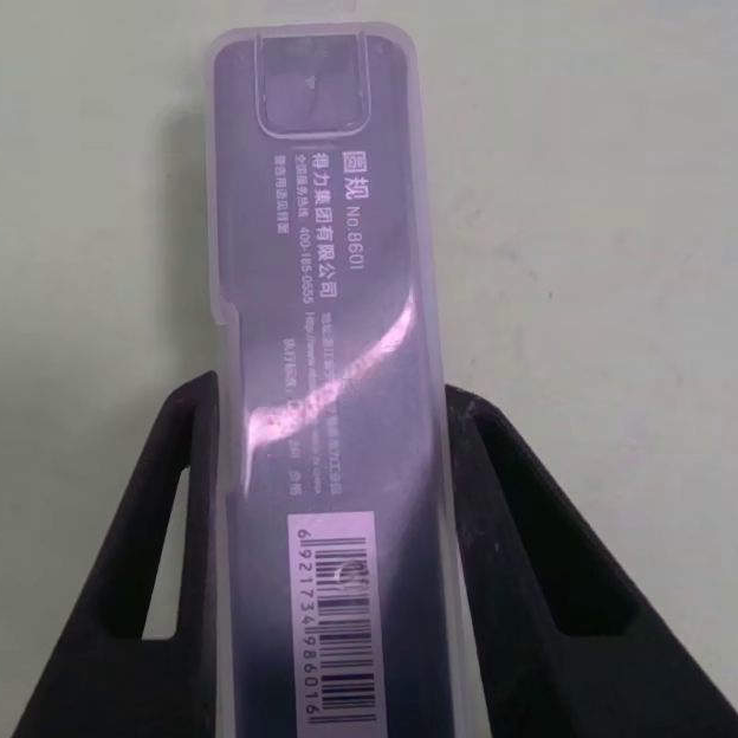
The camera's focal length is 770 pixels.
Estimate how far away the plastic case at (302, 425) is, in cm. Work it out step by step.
Physical span ≈ 4.5 cm
Edge pixels: (223, 428), (445, 421)
Span in the image = √((445 - 223)² + (428 - 421)²) = 222 px
Depth = focal length · physical span / span in the image = 770 · 4.5 / 222 = 15.6 cm
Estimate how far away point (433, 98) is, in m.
0.15
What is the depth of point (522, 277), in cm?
14.4
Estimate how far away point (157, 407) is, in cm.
14.7
